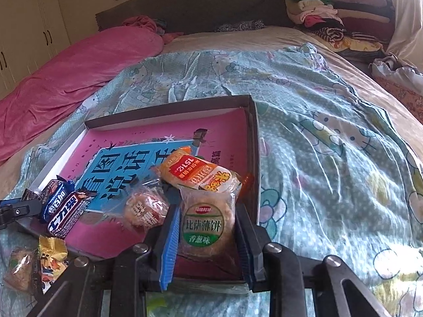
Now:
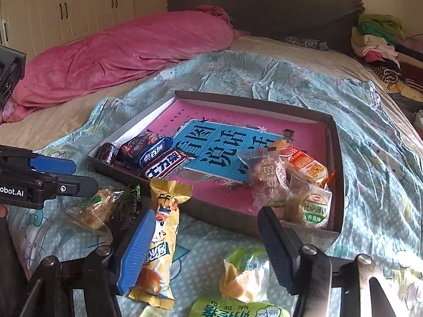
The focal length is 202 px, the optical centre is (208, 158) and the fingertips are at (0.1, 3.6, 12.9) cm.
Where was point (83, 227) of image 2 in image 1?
[16, 289]
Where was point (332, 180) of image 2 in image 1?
[249, 185]
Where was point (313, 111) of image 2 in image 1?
[229, 97]
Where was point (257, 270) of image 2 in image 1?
out of view
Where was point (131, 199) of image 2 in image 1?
[35, 258]
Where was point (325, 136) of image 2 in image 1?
[247, 123]
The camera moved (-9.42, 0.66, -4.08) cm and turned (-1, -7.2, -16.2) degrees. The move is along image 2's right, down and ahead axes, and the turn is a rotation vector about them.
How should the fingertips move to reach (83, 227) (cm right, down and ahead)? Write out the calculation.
Same point in image 1: (16, 289)
Lens distortion: too large to triangulate
Depth by eye ~ 17.1 cm
Right of the camera ~ -13.0 cm
Down from the camera ~ 7.2 cm
From the fingertips = (right, down, depth) - fingertips = (-13.0, 7.2, 17.1) - (0.1, 3.6, 12.9) = (-13.1, 3.6, 4.2) cm
Between the fingers? no
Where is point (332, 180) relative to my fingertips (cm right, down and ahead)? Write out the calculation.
Same point in image 1: (249, 185)
Lens distortion: too large to triangulate
Depth by eye ~ 19.0 cm
Right of the camera ~ 13.7 cm
Down from the camera ~ 2.4 cm
From the fingertips = (right, down, depth) - fingertips = (13.7, 2.4, 19.0) - (0.1, 3.6, 12.9) = (13.6, -1.2, 6.1) cm
Between the fingers? no
